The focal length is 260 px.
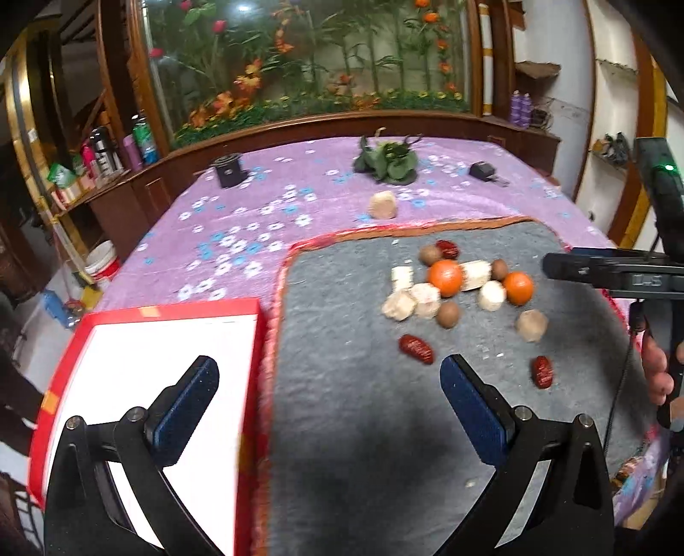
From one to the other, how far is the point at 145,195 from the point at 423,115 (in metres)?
1.594

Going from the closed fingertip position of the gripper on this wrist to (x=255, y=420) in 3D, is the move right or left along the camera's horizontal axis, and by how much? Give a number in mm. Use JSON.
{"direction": "left", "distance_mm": 51}

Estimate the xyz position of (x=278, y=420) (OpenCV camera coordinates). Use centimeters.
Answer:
(-3.5, 10.0, 16.7)

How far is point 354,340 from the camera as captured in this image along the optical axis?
0.214 meters

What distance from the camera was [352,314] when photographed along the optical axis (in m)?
0.235

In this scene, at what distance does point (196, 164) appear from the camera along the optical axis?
4.044ft

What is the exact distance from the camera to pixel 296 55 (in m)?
0.962

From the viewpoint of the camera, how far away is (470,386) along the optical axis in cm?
8.0

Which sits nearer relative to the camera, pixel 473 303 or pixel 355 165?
pixel 473 303

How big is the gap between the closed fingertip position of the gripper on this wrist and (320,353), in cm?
8.1

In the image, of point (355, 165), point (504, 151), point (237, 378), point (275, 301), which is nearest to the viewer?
point (237, 378)

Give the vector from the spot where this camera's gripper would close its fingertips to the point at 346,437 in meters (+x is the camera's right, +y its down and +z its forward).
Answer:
(0.012, 0.071, 0.024)

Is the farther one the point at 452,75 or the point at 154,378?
the point at 452,75

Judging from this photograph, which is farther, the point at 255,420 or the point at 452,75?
the point at 452,75

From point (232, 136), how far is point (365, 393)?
1.378 m

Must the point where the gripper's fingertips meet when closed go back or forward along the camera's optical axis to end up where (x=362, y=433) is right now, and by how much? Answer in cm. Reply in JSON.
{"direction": "forward", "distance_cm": 2.6}

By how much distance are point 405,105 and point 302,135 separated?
0.594 metres

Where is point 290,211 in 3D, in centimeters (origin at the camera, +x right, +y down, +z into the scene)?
(-5.8, -10.6, 39.7)

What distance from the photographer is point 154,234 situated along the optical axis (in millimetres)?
408

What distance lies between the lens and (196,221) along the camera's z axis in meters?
0.424

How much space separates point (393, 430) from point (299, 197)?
1.235 feet

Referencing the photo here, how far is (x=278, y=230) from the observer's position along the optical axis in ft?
1.182

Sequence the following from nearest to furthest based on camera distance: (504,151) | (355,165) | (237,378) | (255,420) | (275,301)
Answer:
(255,420) < (237,378) < (275,301) < (355,165) < (504,151)

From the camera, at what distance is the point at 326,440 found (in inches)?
6.09

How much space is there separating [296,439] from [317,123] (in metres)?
1.350

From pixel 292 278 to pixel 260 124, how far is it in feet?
4.148

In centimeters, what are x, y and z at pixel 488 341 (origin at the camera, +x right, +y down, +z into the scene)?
(13.9, 5.3, 19.4)
